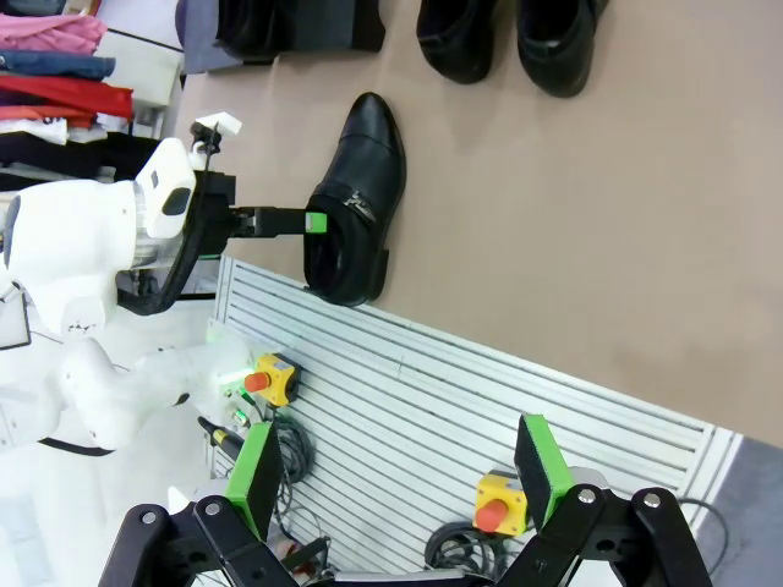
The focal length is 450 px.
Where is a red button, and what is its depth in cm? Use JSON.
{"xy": [491, 516], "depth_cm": 54.3}
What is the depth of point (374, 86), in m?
0.561
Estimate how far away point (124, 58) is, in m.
2.165
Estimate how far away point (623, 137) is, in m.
0.395
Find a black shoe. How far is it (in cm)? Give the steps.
Pixel: (360, 190)
Endpoints: (315, 190), (396, 207)
Span in pixels = √((396 − 315)² + (207 − 190)²) = 83 px
True span ≈ 9.9 cm
Depth = focal length × true span ÷ span in pixels = 450 × 9.9 ÷ 83 = 53.7 cm
